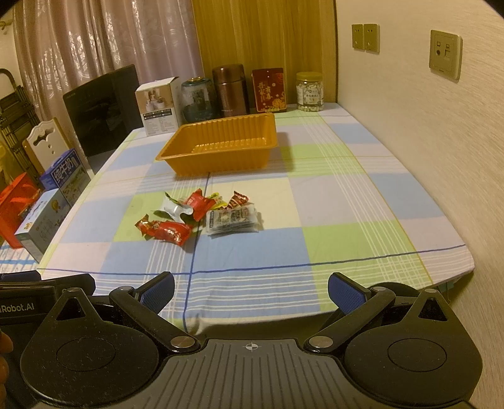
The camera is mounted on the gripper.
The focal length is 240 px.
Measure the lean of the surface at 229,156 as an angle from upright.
21°

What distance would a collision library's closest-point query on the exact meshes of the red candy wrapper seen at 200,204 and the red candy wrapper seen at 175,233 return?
2.1 centimetres

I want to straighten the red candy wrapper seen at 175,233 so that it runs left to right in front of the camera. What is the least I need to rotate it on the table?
22°

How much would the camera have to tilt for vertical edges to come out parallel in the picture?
40°

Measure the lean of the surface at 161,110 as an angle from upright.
0°

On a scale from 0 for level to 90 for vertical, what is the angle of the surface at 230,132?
77°

